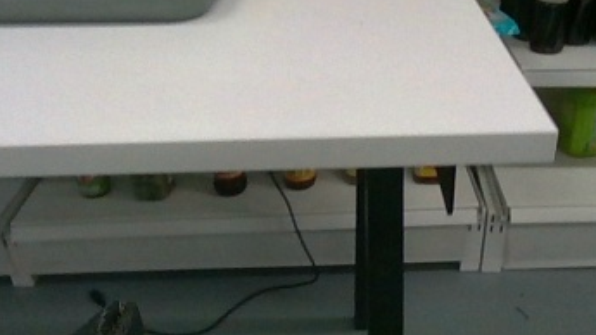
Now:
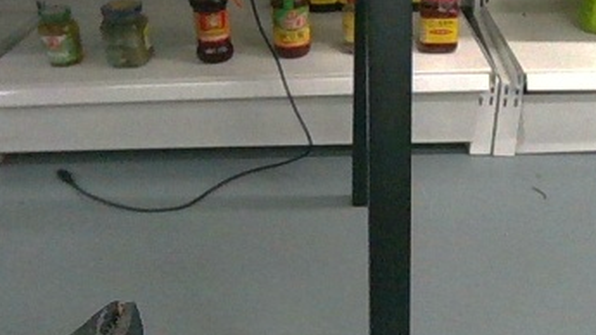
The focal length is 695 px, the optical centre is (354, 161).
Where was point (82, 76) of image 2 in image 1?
[111, 208]
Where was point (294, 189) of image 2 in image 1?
[303, 310]
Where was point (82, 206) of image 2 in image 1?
hidden
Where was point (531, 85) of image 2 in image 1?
[514, 218]
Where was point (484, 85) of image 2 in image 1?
[472, 219]
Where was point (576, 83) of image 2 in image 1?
[554, 216]
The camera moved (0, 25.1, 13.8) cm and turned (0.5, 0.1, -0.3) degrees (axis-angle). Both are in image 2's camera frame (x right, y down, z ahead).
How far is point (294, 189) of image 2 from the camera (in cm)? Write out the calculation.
In image 1: (303, 310)
Lens distortion: small
With the camera's turn undone = (303, 310) rotated by (-0.5, -0.1, 0.3) degrees = (301, 316)
Parallax in y = 316 - 189 = 127 px
Pixels from centre = 316 - 161 = 155 px
Depth = (focal length * move down - pixels from centre * move ahead) / parallax = (695 * 25.1 - 155 * 13.8) / 127 = (17444.5 - 2139) / 127 = 15305.5 / 127 = 120.5 cm
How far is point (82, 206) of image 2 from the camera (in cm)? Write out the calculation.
In image 1: hidden, so can't triangulate
Depth: about 114.3 cm
